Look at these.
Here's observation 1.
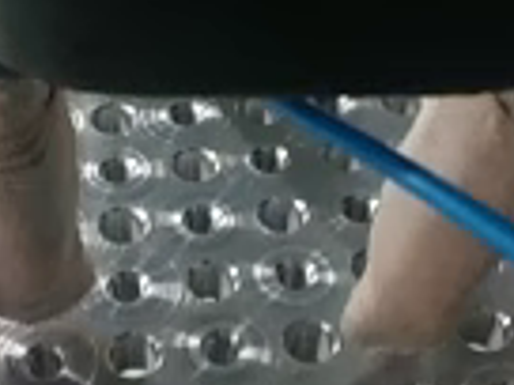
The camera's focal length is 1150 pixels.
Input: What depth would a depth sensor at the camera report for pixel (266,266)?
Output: 19.6 cm
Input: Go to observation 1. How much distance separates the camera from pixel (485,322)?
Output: 19.1 cm
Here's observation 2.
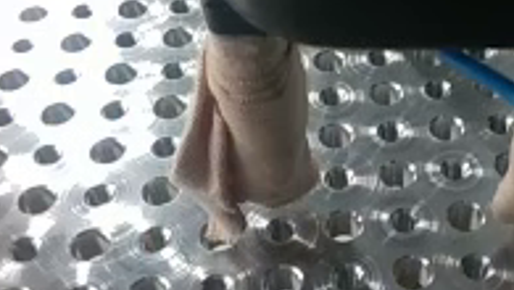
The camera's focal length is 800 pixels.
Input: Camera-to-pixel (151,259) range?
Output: 18.4 cm
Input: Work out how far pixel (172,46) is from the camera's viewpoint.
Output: 23.4 cm
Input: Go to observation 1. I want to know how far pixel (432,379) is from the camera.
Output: 18.1 cm
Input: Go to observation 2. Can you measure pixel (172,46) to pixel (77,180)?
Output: 5.2 cm
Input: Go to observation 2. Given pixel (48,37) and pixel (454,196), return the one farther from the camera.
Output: Pixel (48,37)
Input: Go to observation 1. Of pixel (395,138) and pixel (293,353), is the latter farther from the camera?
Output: No
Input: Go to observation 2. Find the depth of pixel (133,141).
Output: 21.0 cm
